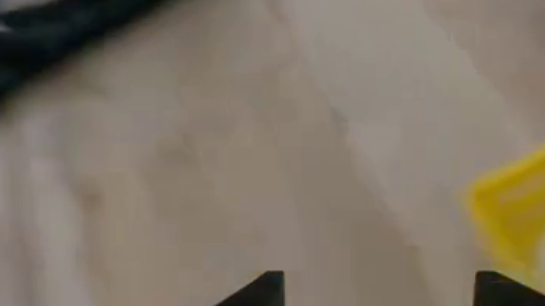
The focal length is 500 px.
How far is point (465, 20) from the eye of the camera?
31.9cm

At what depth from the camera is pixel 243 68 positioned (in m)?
0.371

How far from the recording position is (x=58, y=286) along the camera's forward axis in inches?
13.40

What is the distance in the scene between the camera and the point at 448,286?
9.61 inches

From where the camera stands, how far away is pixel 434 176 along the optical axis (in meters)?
0.276

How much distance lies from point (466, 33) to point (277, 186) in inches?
6.05

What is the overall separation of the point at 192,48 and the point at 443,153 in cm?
21.3

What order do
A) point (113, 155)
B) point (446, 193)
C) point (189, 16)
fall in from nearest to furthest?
point (446, 193) → point (113, 155) → point (189, 16)

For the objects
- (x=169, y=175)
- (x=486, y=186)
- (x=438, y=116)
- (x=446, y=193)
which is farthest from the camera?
(x=169, y=175)

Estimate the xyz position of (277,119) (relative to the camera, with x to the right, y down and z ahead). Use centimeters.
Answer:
(0.5, -2.1, 33.8)

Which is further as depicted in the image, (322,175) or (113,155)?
(113,155)

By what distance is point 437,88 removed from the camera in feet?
0.994

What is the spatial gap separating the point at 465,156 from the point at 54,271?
0.277 metres

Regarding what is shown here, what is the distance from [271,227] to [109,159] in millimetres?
146

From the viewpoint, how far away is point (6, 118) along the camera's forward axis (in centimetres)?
44.5

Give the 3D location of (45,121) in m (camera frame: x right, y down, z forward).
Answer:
(-0.179, -0.024, 0.425)

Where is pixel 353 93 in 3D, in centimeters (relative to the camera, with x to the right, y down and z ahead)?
(5.3, -3.8, 32.5)

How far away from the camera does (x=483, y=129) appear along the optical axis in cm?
27.9

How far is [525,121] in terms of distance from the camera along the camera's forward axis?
0.271 metres

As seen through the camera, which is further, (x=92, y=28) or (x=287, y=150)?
(x=92, y=28)

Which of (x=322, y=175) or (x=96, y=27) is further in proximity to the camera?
(x=96, y=27)

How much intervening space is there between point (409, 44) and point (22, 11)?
32.9 centimetres

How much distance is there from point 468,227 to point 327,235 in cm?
7.9
